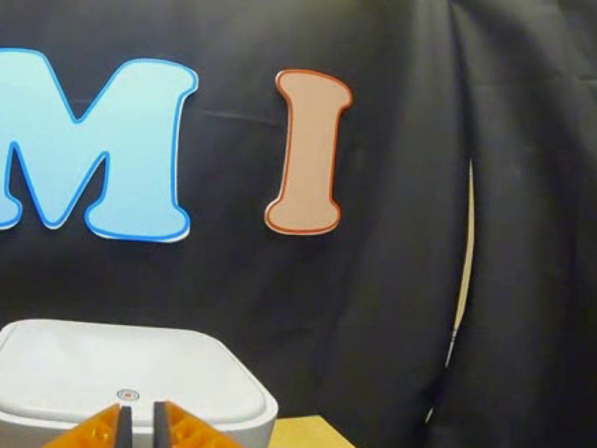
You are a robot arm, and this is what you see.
The surface at (390,99): how much farther than the surface at (279,119)? The front-to-back separation from the surface at (279,119) back to the surface at (390,99) is 0.122m.
hey which is further back, the surface at (157,381) or the surface at (380,58) Looking at the surface at (157,381) and the surface at (380,58), the one further back is the surface at (380,58).
Using depth, how far is the surface at (264,25) from the surface at (152,137)? The Euclidean distance from the surface at (264,25) to the surface at (152,137) measures 0.309m.
How far into the scene is the surface at (152,137), counting from the camera? The surface at (152,137) has a depth from the camera of 0.560m.
What depth does the camera see the surface at (264,292) at? The depth of the surface at (264,292) is 0.700m.
What's the depth of the surface at (264,25) in this frame? The camera sees the surface at (264,25) at a depth of 0.668m.
